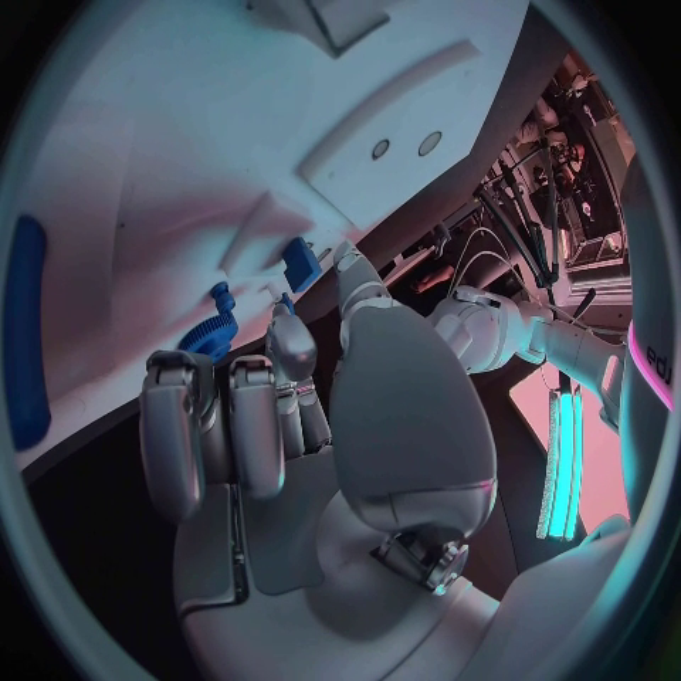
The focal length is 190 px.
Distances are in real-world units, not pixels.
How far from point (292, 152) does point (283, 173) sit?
10 mm

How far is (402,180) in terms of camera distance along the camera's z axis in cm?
13.4

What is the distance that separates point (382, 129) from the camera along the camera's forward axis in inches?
2.81

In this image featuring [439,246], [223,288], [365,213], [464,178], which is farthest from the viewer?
[439,246]

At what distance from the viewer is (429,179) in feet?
0.53

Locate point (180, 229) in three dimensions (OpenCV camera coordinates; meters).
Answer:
(-0.065, -0.038, 0.060)

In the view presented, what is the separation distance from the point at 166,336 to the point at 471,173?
453 mm

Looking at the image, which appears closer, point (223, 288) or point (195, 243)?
point (195, 243)

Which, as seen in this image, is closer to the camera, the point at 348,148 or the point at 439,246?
the point at 348,148

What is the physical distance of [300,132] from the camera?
0.199ft

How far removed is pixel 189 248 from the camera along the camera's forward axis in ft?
0.24

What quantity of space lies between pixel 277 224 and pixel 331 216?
0.06m

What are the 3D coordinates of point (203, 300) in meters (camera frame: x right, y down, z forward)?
(-0.094, -0.023, 0.117)

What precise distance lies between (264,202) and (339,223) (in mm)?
83

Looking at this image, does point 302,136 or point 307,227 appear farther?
point 307,227

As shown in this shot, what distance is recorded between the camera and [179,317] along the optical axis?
0.356 feet

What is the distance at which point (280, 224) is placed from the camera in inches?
3.85

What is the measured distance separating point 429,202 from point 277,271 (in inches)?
10.37

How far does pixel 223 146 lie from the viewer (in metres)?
0.05

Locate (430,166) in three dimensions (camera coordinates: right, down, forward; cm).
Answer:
(8.7, -12.7, 13.3)

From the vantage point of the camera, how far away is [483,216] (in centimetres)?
98.9

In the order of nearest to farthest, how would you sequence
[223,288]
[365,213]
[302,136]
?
[302,136]
[223,288]
[365,213]

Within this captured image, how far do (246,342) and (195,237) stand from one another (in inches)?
10.05
